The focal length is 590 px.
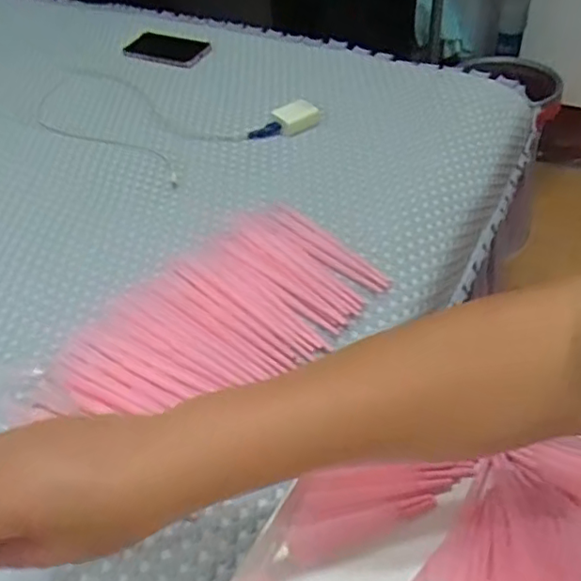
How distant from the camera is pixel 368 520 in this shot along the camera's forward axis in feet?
1.366

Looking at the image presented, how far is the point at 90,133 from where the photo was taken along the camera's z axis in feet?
2.855

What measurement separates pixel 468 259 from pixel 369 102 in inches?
11.92

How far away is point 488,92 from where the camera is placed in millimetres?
879

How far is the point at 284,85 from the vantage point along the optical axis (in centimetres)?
90.8

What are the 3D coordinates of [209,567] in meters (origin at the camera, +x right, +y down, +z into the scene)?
(-0.059, 0.201, 0.425)

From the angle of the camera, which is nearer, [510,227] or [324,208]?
[324,208]

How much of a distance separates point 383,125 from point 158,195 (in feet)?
1.070

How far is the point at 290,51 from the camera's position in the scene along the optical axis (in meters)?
1.010

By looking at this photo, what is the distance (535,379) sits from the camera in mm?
290

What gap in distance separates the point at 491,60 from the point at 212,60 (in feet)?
2.614

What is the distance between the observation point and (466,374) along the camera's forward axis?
0.966 ft

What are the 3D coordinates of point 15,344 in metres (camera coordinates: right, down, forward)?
(-0.268, 0.053, 0.572)

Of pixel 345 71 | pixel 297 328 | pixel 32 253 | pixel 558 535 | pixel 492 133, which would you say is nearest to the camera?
pixel 558 535

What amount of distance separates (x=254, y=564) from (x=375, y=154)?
1.774ft

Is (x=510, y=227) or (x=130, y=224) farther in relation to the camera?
(x=510, y=227)

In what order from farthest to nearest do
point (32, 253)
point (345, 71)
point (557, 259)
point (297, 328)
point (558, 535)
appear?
point (557, 259) → point (345, 71) → point (32, 253) → point (297, 328) → point (558, 535)

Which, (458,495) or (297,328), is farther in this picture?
(297,328)

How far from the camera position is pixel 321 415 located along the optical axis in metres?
0.292

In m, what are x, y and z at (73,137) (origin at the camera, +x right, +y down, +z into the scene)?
(-0.313, -0.220, 0.847)

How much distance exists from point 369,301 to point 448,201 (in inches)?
8.01

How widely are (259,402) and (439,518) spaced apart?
7.68 inches

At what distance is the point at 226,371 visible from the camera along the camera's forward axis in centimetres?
52.7
